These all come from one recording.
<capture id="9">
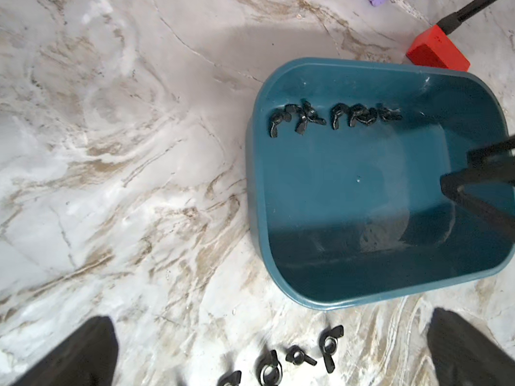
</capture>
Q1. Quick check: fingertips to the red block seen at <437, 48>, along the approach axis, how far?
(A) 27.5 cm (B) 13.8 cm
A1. A

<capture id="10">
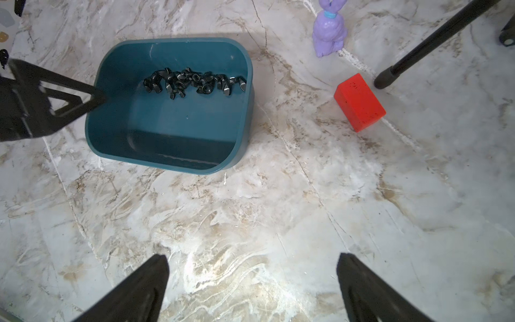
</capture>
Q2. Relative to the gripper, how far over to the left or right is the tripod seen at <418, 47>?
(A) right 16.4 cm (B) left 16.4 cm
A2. A

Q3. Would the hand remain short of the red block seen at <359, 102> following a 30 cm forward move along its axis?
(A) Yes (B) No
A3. B

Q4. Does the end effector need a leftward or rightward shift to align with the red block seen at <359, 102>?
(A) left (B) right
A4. B

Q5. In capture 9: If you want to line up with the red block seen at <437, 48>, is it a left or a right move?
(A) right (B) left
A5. A

